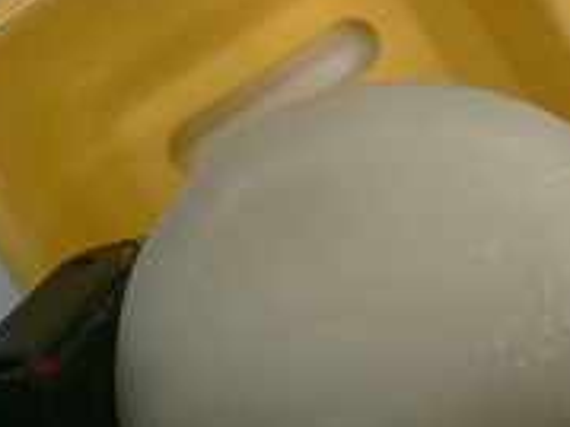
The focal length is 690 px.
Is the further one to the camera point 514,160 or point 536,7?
point 536,7

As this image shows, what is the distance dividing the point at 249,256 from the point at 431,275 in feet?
0.060

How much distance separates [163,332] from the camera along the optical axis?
0.072 metres

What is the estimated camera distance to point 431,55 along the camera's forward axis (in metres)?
0.122

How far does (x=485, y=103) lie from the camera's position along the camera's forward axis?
7.2 cm

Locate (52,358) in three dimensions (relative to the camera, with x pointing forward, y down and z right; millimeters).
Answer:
(68, 14, -23)

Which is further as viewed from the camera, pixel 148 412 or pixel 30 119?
pixel 30 119

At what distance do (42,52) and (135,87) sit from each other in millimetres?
18

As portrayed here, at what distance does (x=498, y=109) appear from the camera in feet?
0.235

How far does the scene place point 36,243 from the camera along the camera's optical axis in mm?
108

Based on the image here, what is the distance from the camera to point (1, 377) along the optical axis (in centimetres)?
6.5

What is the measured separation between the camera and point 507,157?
0.223 ft

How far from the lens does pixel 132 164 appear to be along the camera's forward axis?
0.128m

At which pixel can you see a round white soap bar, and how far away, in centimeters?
(412, 361), 6.5 centimeters

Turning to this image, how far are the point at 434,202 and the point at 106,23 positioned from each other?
6.8cm

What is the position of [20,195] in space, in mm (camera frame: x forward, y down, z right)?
(110, -2, -41)

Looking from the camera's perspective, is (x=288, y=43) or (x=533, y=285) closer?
(x=533, y=285)

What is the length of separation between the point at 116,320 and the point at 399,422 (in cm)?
3.5
